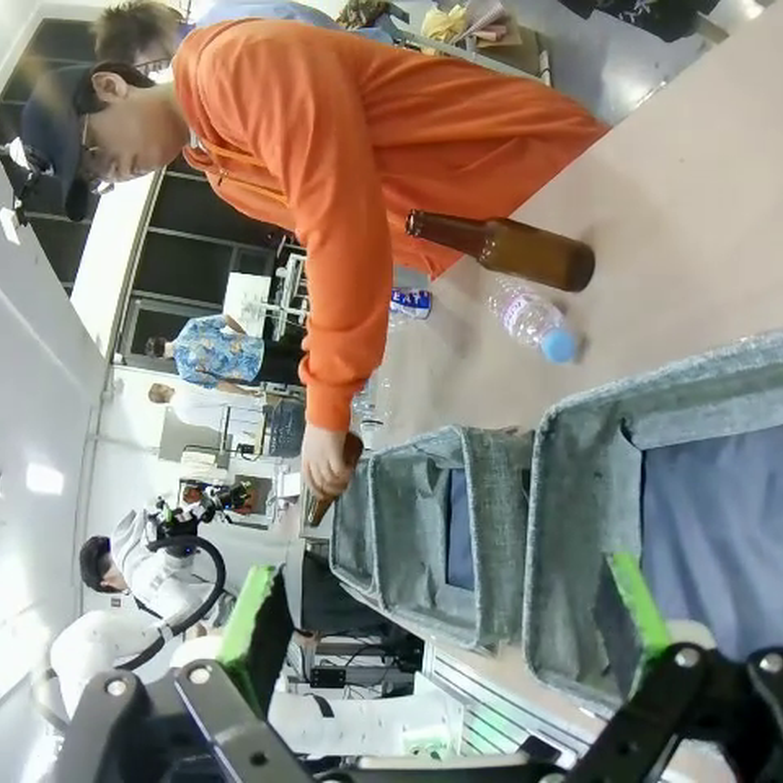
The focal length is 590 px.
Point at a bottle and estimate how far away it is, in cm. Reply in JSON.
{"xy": [516, 248], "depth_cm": 54.2}
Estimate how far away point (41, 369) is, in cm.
362.2
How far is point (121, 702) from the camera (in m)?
0.09
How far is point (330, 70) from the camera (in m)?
0.65
